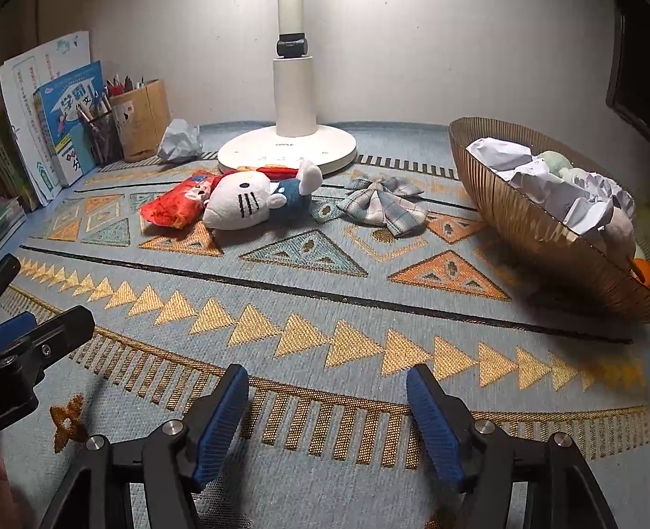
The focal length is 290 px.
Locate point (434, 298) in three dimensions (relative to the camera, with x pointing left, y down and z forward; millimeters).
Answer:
(-65, 20, 162)

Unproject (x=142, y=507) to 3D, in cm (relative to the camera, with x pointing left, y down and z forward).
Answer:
(8.3, 10.5, 7.3)

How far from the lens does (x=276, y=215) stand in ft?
0.674

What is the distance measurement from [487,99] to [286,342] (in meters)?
0.379

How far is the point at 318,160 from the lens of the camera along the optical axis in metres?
0.265

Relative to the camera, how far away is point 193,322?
0.151m

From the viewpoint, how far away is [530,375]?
121 mm

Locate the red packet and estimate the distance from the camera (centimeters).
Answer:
[173,204], 20.6 centimeters

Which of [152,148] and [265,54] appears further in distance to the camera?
[152,148]

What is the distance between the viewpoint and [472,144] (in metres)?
0.170

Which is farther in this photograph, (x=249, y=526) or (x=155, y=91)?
(x=155, y=91)

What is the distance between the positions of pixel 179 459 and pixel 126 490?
0.091 feet

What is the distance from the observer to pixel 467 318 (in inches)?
5.96

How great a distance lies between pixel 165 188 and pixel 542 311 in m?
0.364

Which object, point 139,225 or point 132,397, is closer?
point 132,397

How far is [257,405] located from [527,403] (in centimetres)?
13.7

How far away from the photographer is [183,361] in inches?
5.20

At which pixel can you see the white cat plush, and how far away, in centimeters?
[241,202], 18.6 centimeters

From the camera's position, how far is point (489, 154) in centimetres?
16.0
